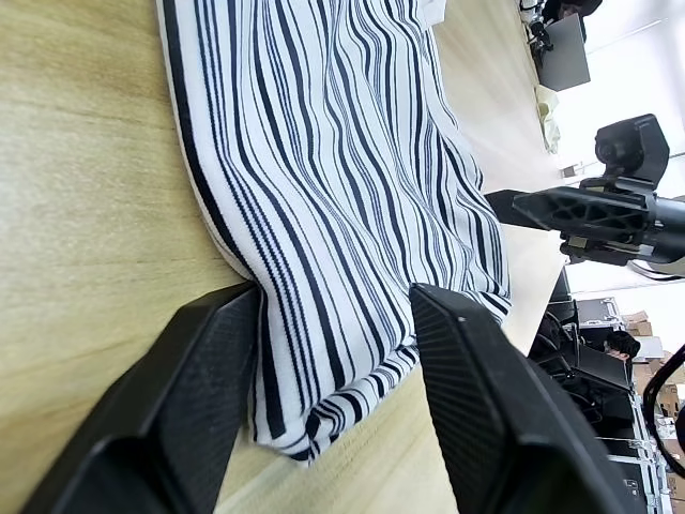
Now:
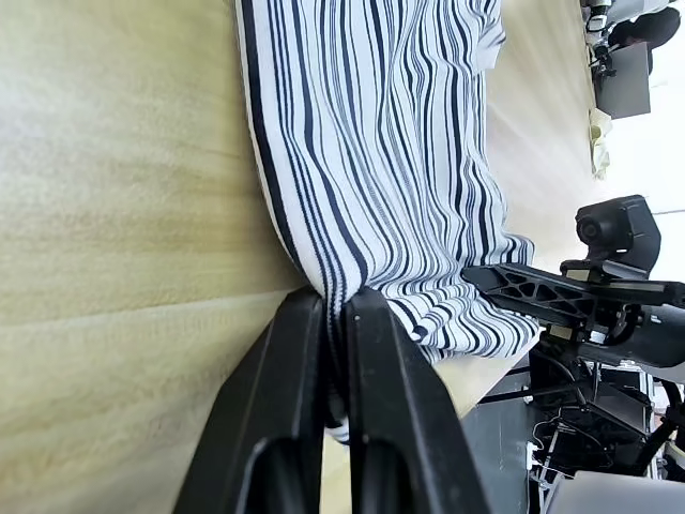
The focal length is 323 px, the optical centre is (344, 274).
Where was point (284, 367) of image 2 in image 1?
on the gripper
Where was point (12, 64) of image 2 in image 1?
out of view
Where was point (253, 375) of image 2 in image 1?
on the gripper
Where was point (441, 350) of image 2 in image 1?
hidden
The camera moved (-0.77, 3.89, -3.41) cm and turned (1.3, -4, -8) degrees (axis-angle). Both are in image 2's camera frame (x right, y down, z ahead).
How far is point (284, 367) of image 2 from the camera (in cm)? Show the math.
In image 1: it moves with the camera, so can't triangulate
Estimated depth ≈ 6.2 cm
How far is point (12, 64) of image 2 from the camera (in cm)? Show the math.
In image 1: out of view, so can't triangulate
Estimated depth ≈ 6.2 cm
